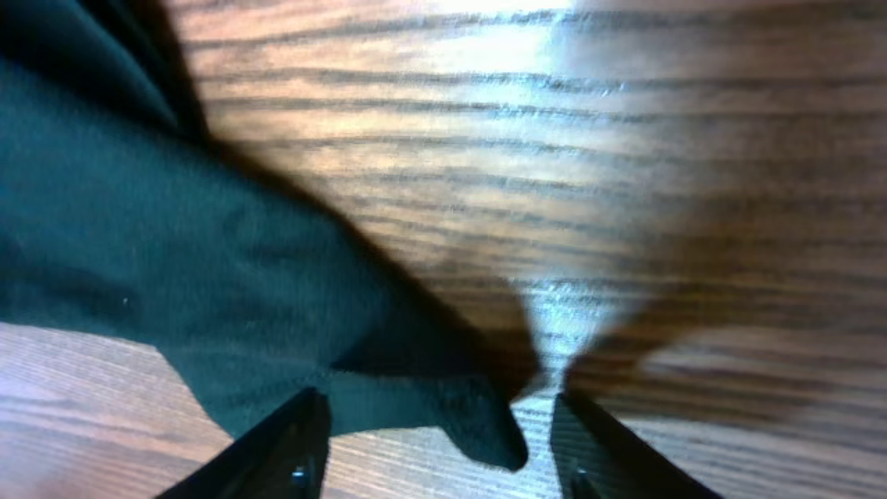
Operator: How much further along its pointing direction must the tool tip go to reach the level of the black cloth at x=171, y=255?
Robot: 1.5 inches more.
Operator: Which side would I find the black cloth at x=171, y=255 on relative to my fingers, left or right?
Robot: I'd say left.
